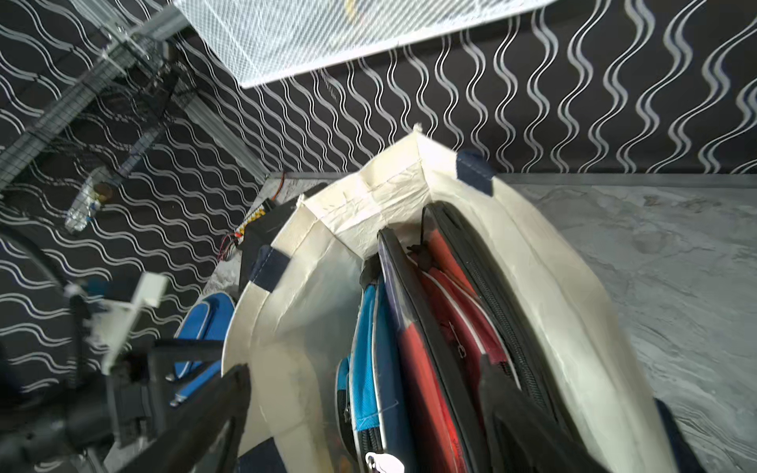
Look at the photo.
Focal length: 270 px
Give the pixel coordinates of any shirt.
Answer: The camera can't see the shirt from here.
